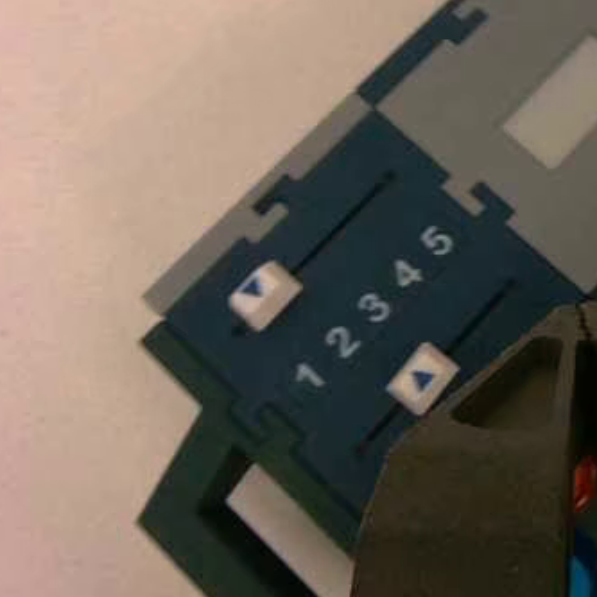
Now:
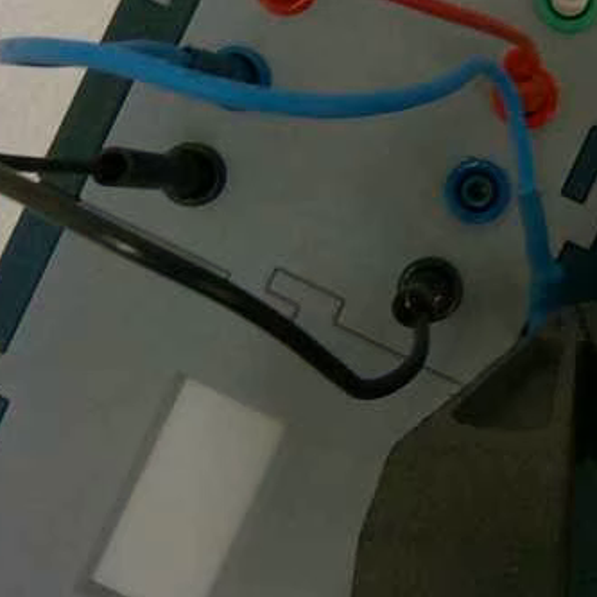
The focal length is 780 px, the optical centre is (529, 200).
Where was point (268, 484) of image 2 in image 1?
out of view
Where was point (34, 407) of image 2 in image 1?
[502, 25]
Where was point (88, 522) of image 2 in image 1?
[512, 94]
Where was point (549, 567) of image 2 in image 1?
on the gripper
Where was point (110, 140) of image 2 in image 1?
out of view
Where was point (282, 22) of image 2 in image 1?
out of view
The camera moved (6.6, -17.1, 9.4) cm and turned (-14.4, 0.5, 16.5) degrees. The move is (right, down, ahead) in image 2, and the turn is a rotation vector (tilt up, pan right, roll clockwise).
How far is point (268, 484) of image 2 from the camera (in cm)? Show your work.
Same point in image 1: out of view, so can't triangulate
Estimated depth ≈ 16.6 cm
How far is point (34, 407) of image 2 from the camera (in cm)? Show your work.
Same point in image 1: (502, 25)
Lens distortion: too large to triangulate
Estimated depth ≈ 16.6 cm
